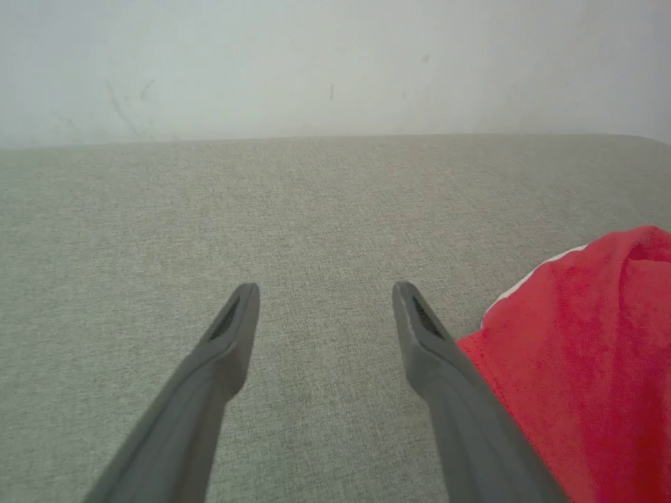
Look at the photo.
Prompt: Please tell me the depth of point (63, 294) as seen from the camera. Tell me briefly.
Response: Somewhere near 7.5 inches.

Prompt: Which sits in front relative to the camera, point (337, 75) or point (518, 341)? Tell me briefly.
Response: It looks like point (518, 341) is nearer.

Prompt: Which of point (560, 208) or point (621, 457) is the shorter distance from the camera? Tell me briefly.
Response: Point (621, 457) is closer.

